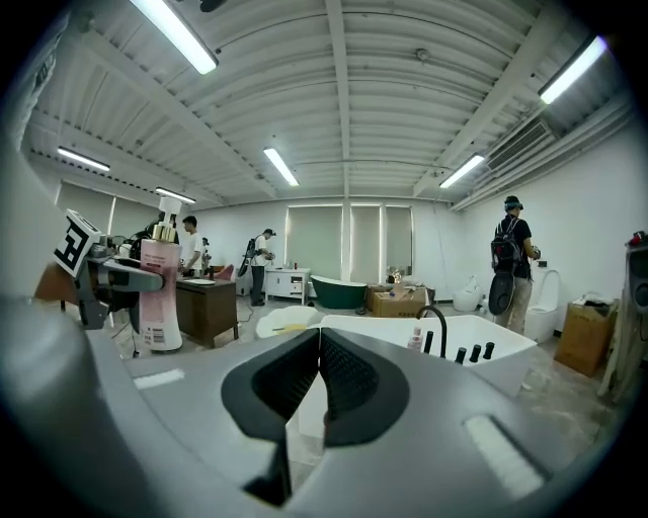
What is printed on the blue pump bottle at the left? The pump bottle is pink, not blue, and its print is too small to read.
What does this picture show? A fisheye view from a gripper shows a white-walled room with bathtubs, a toilet, cardboard boxes, a desk and people standing around, with a pink pump bottle held by another gripper on the left.
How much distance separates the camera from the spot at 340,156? The depth of the spot at 340,156 is 258 cm.
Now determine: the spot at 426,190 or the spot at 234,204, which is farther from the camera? Seen from the camera, of the spot at 426,190 and the spot at 234,204 the further one is the spot at 234,204.
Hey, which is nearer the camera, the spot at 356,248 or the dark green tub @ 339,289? Between the spot at 356,248 and the dark green tub @ 339,289, the one closer to the camera is the dark green tub @ 339,289.
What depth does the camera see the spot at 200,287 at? From where the picture was taken, the spot at 200,287 is about 129 cm away.
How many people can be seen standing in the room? Three people can be seen standing in the room.
